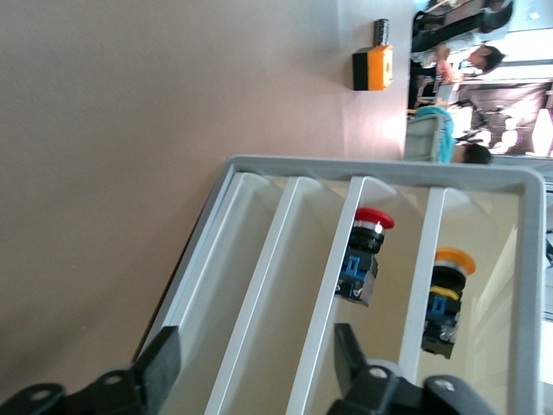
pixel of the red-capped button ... (367, 251)
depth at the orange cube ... 67.4 centimetres
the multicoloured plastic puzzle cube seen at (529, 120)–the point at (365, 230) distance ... not in this picture
